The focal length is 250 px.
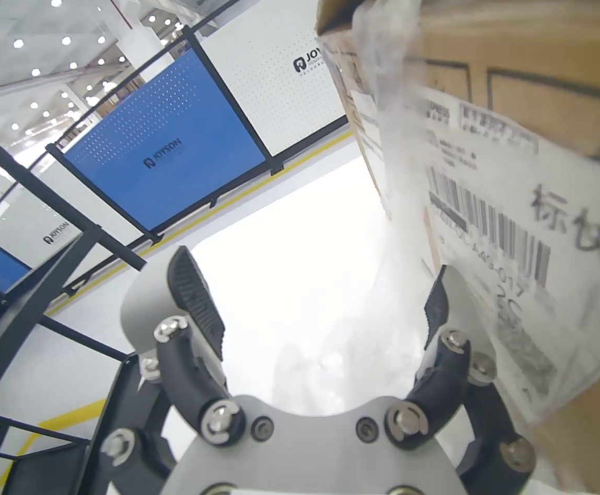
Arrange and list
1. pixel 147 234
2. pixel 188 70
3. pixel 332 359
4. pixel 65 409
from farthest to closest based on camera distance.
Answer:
pixel 147 234 → pixel 188 70 → pixel 65 409 → pixel 332 359

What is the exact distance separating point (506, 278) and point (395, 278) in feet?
0.436

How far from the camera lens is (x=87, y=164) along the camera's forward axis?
2158mm

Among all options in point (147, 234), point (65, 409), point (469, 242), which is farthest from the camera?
point (147, 234)

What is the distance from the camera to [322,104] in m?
2.121

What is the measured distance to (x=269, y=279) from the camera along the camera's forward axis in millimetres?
279

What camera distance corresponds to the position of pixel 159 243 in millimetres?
2636

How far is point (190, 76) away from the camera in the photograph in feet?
6.154

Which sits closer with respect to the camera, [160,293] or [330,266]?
[160,293]

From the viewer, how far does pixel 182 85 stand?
6.246ft

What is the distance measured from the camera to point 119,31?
309.9 cm

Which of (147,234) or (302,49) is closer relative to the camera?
(302,49)

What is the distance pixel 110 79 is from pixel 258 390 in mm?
4655

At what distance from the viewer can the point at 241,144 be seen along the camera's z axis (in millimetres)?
2238

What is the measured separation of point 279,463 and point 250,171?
8.257 ft

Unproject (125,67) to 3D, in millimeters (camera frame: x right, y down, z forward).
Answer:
(-2346, -2403, 3313)

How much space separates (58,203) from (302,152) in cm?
213.7

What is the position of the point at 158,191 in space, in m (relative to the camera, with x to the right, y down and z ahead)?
(-1.340, -0.532, 2.403)

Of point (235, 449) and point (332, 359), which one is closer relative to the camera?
point (235, 449)

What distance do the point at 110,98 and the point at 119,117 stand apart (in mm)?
147

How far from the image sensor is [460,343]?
0.253ft

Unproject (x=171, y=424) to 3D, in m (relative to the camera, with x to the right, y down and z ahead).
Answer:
(-0.114, 0.156, 0.212)

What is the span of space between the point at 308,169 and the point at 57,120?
140.86 inches
